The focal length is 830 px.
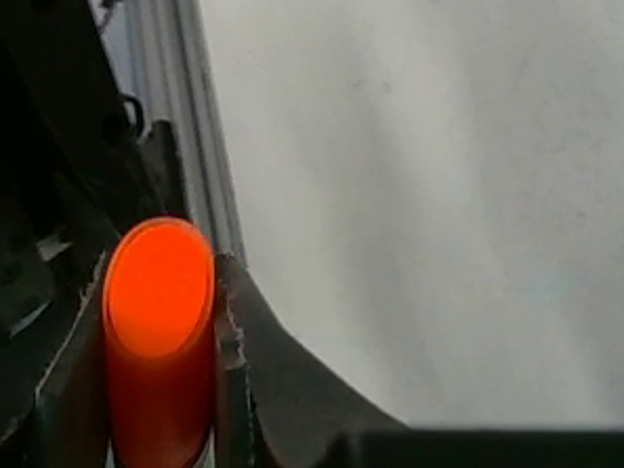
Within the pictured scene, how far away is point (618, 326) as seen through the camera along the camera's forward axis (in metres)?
0.253

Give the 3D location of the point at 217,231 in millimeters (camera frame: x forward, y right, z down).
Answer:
(486, -56, -1)

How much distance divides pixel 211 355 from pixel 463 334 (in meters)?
0.202

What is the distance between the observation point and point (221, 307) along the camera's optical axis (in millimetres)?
115

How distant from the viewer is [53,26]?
0.532 feet

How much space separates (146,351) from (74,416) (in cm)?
2.8

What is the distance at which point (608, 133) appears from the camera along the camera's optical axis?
0.871 feet

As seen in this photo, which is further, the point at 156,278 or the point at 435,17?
the point at 435,17

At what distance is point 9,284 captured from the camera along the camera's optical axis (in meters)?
0.197

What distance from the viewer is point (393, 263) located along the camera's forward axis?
1.128 ft

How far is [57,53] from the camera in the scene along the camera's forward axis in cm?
16.4

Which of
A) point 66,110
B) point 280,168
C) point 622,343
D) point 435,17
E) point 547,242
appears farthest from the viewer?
point 280,168

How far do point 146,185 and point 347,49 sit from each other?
0.236 metres

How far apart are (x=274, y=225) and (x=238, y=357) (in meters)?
0.335

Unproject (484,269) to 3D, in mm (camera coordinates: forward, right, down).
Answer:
(301, 60, 12)

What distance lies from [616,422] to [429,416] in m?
0.078

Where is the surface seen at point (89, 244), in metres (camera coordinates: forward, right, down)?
(0.195, -0.054, 0.003)

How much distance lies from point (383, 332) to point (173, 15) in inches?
15.00

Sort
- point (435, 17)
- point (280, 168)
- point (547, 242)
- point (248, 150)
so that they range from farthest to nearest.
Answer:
point (248, 150) > point (280, 168) > point (435, 17) > point (547, 242)

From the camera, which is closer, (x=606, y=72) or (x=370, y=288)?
(x=606, y=72)

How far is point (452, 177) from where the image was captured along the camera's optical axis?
12.66 inches

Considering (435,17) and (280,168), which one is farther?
(280,168)

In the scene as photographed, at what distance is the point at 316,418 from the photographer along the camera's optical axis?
0.261 feet
